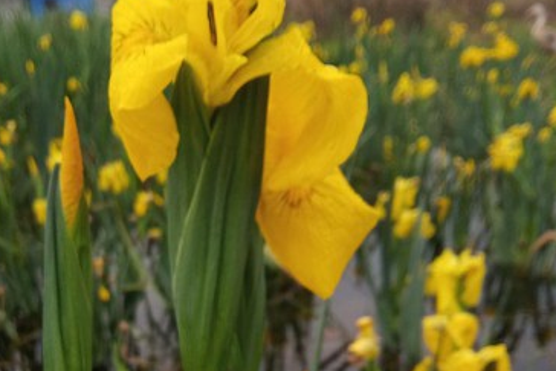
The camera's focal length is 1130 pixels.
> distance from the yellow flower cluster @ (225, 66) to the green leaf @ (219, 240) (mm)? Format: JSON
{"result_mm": 45}
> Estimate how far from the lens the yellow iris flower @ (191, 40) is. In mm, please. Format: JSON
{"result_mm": 284}
